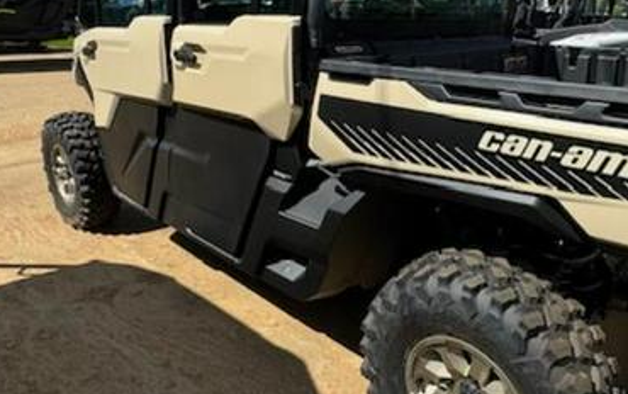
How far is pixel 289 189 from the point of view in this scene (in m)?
2.59

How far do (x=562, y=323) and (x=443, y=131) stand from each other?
2.30 feet

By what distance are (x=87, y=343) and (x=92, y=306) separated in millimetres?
401

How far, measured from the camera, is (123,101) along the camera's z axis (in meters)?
3.68

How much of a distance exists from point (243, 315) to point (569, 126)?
87.1 inches

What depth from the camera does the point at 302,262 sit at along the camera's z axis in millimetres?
2611

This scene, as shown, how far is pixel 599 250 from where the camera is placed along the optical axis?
1792 mm

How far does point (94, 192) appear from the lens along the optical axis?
14.2ft

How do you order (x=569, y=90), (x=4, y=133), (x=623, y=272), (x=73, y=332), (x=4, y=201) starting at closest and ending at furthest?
(x=569, y=90), (x=623, y=272), (x=73, y=332), (x=4, y=201), (x=4, y=133)

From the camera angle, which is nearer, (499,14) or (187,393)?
(187,393)

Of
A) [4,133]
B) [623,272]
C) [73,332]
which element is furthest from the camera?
[4,133]

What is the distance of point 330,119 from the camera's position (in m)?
2.33

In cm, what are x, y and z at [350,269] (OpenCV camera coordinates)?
(16, 30, 258)

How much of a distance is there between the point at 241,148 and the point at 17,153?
189 inches

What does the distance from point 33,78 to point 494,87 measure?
11492 millimetres

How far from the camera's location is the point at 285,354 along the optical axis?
2.99m

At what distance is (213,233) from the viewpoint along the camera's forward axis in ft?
10.0

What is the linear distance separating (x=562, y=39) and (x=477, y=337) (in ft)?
13.2

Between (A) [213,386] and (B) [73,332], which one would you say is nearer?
(A) [213,386]

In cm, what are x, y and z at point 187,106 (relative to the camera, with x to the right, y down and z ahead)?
(-59, -44, 306)

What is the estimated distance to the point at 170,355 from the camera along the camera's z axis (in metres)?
3.05

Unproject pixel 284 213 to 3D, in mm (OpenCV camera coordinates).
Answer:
(-114, 67, 2601)

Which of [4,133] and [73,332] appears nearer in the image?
[73,332]
